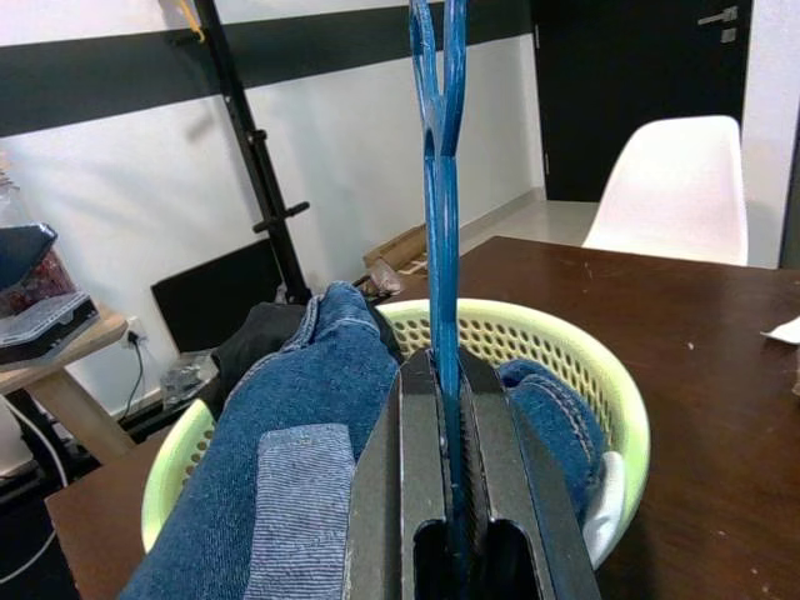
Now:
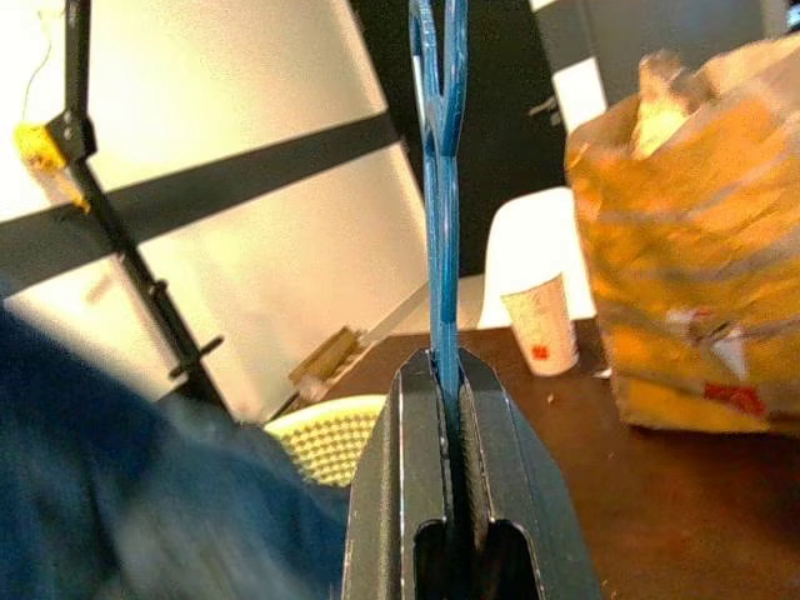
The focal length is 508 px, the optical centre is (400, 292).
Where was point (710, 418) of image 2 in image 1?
out of view
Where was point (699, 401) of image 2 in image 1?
out of view
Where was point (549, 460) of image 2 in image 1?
on the gripper
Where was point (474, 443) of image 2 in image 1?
on the gripper
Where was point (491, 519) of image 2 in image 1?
on the gripper
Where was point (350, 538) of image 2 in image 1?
on the gripper
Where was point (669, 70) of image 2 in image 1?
out of view
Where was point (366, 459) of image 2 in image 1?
on the gripper
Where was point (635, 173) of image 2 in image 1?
out of view
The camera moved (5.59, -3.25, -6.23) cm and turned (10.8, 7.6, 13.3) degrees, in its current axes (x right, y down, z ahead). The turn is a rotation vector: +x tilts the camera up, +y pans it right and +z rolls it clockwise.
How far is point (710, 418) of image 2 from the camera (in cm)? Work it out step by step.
Match in image 1: out of view, so can't triangulate
Estimated depth ≈ 39.2 cm
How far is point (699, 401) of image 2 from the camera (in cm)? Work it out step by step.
Match in image 1: out of view, so can't triangulate
Estimated depth ≈ 38.9 cm
